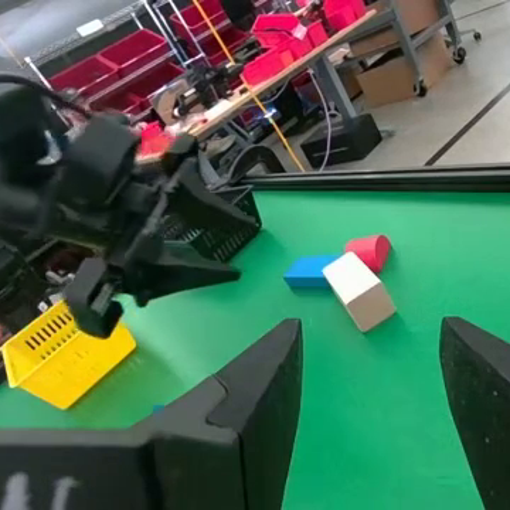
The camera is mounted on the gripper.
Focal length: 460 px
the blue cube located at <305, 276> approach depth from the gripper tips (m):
0.280
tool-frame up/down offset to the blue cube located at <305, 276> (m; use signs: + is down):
0.103
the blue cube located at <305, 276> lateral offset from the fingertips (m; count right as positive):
-0.029
